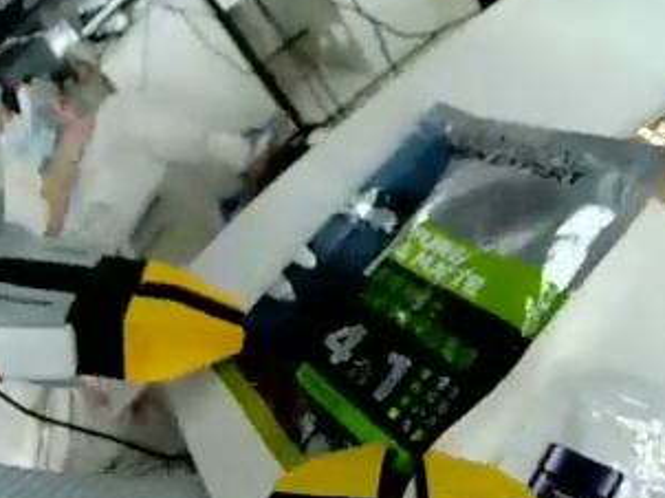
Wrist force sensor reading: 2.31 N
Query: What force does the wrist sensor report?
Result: 2.31 N
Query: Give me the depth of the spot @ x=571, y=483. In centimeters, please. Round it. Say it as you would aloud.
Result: Nine centimetres.
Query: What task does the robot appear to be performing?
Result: Handling a packaged pouch
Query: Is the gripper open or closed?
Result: The gripper is open, with its yellow-tipped fingers apart.
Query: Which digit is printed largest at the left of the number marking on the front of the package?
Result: Four
